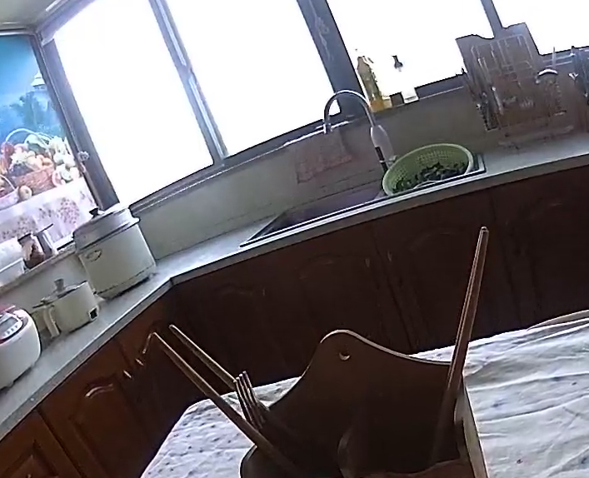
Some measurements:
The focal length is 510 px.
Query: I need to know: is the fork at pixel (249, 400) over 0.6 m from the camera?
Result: no
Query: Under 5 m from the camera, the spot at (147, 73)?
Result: yes
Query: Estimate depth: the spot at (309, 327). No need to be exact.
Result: 1.6 m
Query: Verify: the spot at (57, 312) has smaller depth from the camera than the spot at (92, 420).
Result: no
